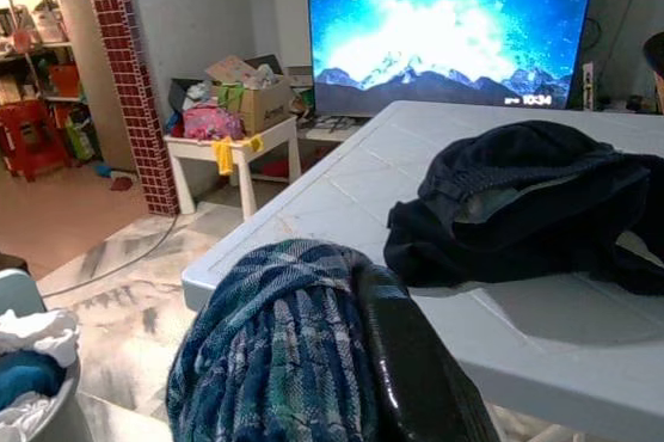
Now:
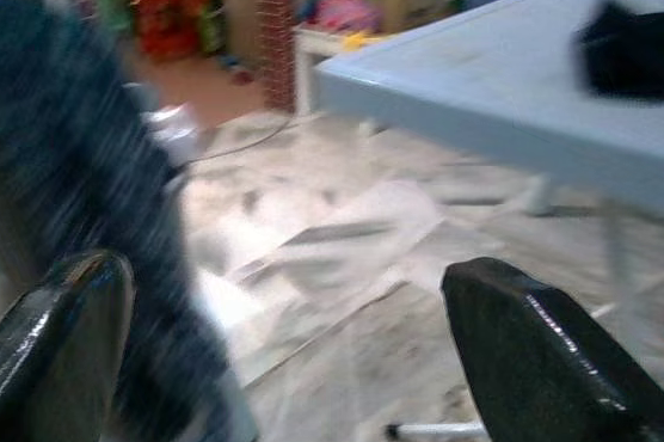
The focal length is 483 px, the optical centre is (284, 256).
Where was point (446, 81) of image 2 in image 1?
hidden
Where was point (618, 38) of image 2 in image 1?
[414, 248]
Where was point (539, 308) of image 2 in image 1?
on the gripper
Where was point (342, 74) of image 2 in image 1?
[206, 286]
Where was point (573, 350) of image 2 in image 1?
on the gripper
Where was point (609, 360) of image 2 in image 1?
on the gripper
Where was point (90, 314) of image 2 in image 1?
on the gripper
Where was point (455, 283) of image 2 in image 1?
on the gripper
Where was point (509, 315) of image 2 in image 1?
on the gripper
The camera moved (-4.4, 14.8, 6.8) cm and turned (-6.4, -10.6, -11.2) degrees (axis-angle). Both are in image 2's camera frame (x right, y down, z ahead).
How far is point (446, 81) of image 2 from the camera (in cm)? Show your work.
In image 1: hidden, so can't triangulate
Depth by eye: about 44.4 cm
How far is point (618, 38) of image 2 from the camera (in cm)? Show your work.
In image 1: (414, 248)
Lens distortion: small
Without the rotation = (414, 248) rotated by (6.4, 10.6, 11.2) degrees = (521, 228)
Shift in y = 228 - 38 = 190 px
Pixels from centre = 228 - 256 = -28 px
Depth = (focal length * move down - pixels from centre * move ahead) / shift = (483 * 14.8 - (-28) * 6.8) / 190 = (7148.4 - (-190.4)) / 190 = 7338.8 / 190 = 38.6 cm
